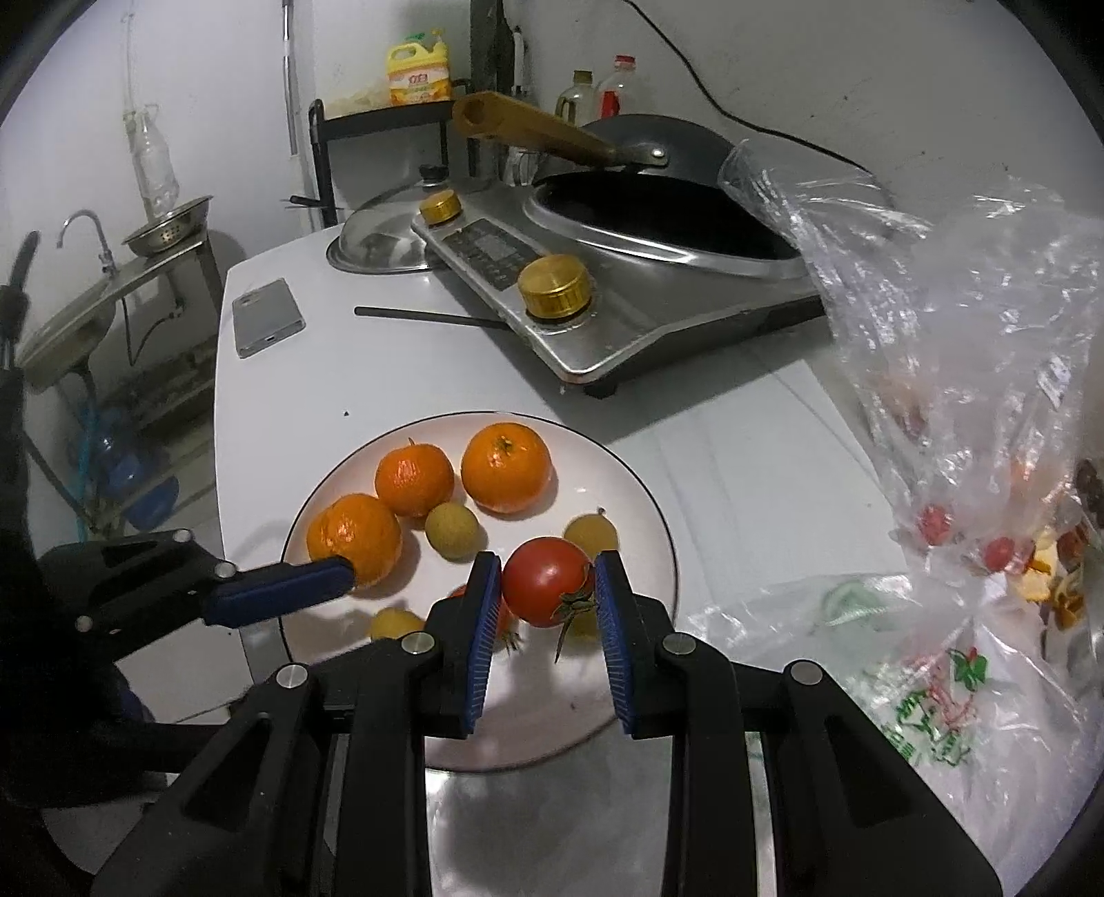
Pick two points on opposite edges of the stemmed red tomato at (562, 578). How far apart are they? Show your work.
Physical size ~ 2.6 cm
Endpoints: (521, 618), (587, 556)
Size in the image = sqrt((587 - 521)**2 + (618 - 556)**2) = 91 px
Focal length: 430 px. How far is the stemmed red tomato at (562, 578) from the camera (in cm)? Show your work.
Distance = focal length * physical size / size in the image = 430 * 2.6 / 91 = 12.3 cm
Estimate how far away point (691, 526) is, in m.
0.22
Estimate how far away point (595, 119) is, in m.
0.56
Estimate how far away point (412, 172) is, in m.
0.94
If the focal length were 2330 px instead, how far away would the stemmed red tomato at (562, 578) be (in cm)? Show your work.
Distance = focal length * physical size / size in the image = 2330 * 2.6 / 91 = 66.6 cm
